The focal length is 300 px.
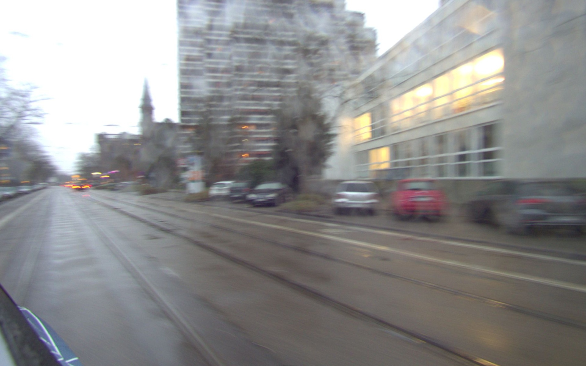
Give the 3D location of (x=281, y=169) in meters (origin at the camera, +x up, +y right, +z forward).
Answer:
(1.02, -0.56, 25.32)

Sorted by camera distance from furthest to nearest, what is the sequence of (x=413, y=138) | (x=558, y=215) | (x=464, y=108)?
(x=413, y=138)
(x=464, y=108)
(x=558, y=215)

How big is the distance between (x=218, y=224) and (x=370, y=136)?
74.2ft

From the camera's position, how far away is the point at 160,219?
39.2 ft

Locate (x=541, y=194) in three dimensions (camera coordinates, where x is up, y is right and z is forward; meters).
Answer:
(-0.28, 6.08, 7.30)

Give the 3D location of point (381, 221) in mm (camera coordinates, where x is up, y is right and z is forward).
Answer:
(-1317, 3156, 10376)

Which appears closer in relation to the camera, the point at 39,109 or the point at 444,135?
the point at 444,135

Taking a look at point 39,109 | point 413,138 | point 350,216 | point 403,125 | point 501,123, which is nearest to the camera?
point 350,216

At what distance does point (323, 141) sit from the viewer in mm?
21952

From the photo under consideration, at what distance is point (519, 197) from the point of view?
7.65 metres

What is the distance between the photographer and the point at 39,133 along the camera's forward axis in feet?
168

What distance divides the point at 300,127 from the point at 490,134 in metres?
13.3

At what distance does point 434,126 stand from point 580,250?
15.2 meters

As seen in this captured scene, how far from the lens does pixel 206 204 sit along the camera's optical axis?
20214 mm

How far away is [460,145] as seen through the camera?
20820 mm

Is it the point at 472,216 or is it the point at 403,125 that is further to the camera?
the point at 403,125

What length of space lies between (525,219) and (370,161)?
73.0 ft

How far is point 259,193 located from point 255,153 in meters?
44.8

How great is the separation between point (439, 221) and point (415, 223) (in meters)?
0.84

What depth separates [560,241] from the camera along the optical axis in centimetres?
680

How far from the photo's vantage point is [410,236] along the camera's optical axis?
1042 centimetres

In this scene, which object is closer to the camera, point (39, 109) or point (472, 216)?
point (472, 216)

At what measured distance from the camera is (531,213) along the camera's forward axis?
7.34m
